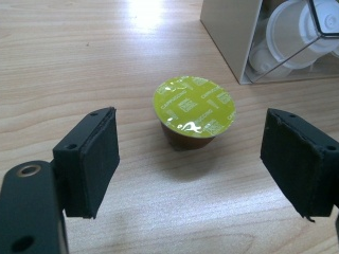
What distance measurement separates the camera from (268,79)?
0.214m

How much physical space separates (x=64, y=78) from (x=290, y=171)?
0.189 m

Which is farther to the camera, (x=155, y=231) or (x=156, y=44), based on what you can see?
(x=156, y=44)

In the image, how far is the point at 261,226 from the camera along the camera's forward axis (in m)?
0.137

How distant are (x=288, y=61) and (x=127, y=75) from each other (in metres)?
0.137

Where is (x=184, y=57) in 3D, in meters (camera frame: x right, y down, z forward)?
(0.016, -0.071, 0.236)

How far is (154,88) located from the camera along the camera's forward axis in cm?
20.4

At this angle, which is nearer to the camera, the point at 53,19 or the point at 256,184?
the point at 256,184

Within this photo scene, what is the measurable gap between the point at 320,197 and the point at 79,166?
79 millimetres

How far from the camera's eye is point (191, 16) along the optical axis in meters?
0.292

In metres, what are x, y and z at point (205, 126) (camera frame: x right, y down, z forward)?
(0.021, 0.000, 0.136)

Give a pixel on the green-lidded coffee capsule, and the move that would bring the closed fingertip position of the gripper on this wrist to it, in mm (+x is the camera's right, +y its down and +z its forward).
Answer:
(194, 112), offset (8, -4, 34)

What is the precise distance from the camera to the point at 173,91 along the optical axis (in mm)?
151

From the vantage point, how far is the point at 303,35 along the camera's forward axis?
0.514ft

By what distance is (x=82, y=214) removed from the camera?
0.256 ft

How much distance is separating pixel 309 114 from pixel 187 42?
0.144 metres

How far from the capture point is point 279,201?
0.148 meters

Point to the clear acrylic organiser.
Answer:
[290, 58]

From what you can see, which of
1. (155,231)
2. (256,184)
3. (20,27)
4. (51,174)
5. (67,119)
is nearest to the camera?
(51,174)
